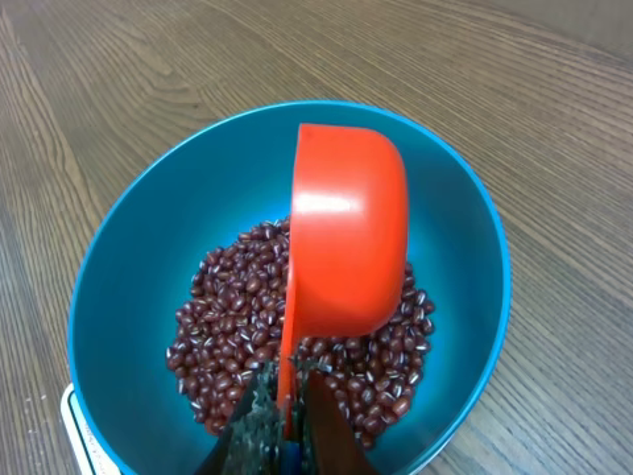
Question: Distance from the surface at 404,319 to the surface at 189,181? Tell me briefly.
Answer: Straight line: 12.3 centimetres.

Question: By how much does the camera's distance to the surface at 563,243 exceed its distance to the surface at 157,446? Tell me briefly.
Answer: 9.8 centimetres behind.

Question: What's the z-distance of the surface at 356,351 from the camera? Tell me briefly.
Answer: Around 18.5 centimetres.

Question: Estimate the distance from the camera to the surface at 302,116. Tell me briefly.
Answer: I'd estimate 20.3 centimetres.

Question: Nearer to camera: the surface at 543,164, or the surface at 404,319? Tell me briefly.
Answer: The surface at 404,319, by the look of it.

Question: The surface at 189,181: more than 10 centimetres from the lens or not?
Answer: Yes

